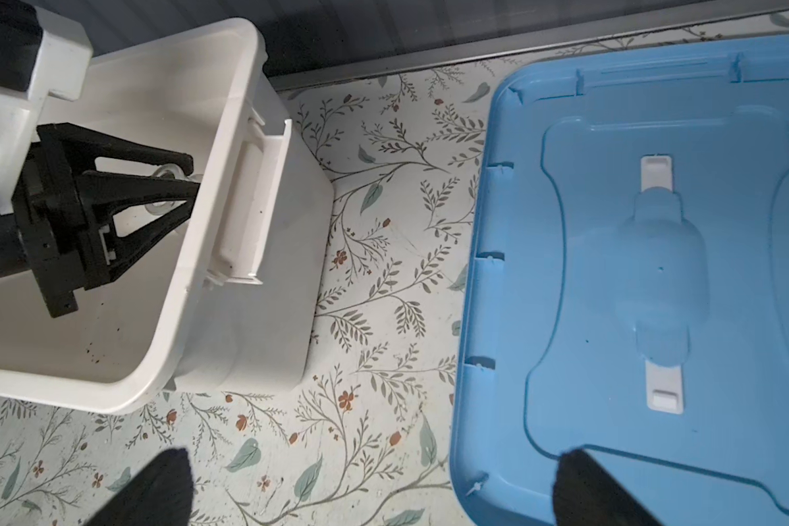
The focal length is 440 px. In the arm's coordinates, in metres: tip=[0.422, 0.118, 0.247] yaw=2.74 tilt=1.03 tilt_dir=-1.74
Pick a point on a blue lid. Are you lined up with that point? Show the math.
Blue lid: pixel (706, 320)
Spot straight below the gripper: (499, 483)
Offset right in the picture ≈ 0.138 m
Offset up in the picture ≈ 0.080 m
Picture right, in the arm's axes = (cos(yaw), sin(yaw)) = (cos(2.74), sin(2.74)) = (-0.920, 0.391)
Picture up, in the arm's axes = (-sin(yaw), cos(yaw)) = (-0.391, -0.920)
Move = offset right × picture right + offset up × picture up = 0.138 × (-0.920, 0.391) + 0.080 × (-0.391, -0.920) = (-0.158, -0.020) m
New position = tip + move = (0.422, 0.118) + (-0.158, -0.020) = (0.264, 0.098) m
Length of the move = √((-0.158)² + (-0.020)²) = 0.159 m
Lined up (within 0.02 m)? 0.159 ≥ 0.02, so no
